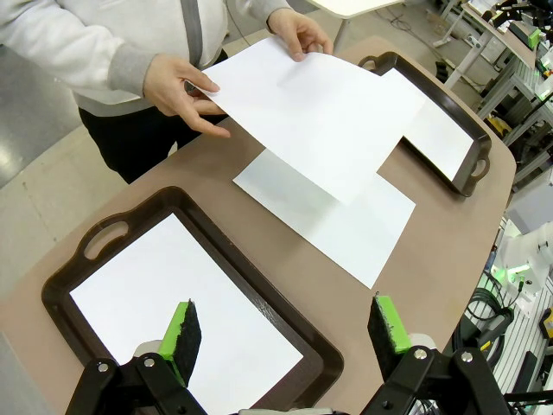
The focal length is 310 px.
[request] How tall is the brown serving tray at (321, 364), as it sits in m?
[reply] 0.022 m.
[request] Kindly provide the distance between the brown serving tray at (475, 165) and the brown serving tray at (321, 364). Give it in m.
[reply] 0.608 m.
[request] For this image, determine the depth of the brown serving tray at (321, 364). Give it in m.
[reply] 0.427 m.
